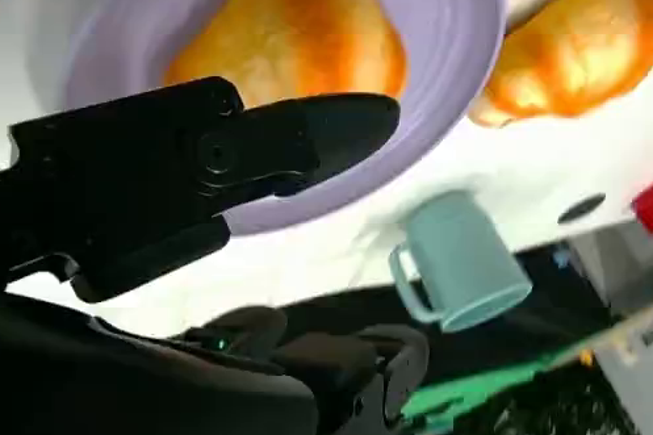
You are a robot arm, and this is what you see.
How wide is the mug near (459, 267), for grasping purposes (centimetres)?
9.6 centimetres
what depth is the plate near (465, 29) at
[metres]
0.238 metres
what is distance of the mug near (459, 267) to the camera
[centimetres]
39.7 centimetres
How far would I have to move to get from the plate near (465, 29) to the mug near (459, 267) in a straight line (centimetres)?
19.7 centimetres
